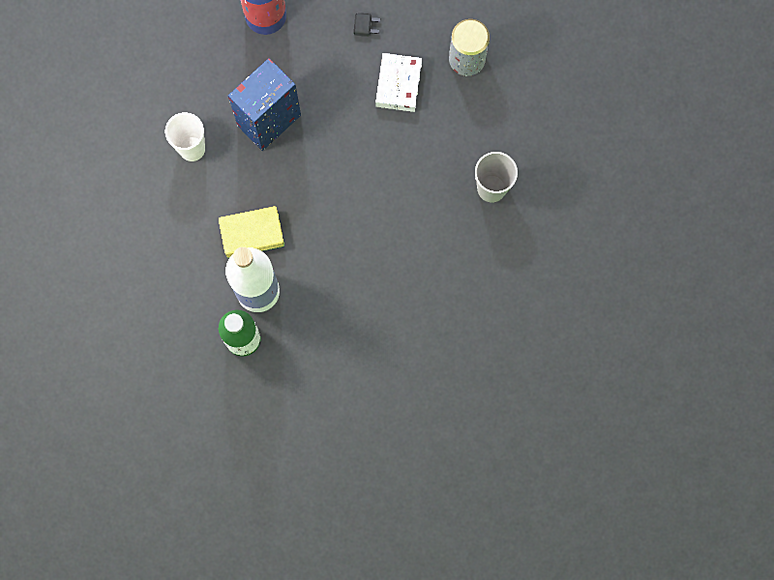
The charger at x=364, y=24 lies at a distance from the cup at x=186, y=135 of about 0.38 metres.
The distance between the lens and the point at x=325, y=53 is 2.82 metres.
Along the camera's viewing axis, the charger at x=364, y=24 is 2.81 metres out.
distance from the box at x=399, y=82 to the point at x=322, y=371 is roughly 0.53 metres
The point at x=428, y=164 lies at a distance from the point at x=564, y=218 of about 0.26 metres.
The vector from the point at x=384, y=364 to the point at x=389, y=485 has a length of 0.21 metres.
